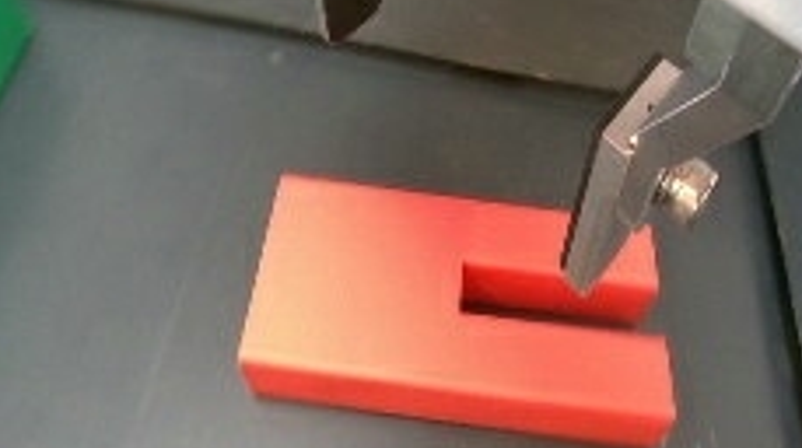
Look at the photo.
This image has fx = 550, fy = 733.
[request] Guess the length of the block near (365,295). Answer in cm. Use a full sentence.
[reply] Measured along its longest side, the block near (365,295) is about 14.7 cm.
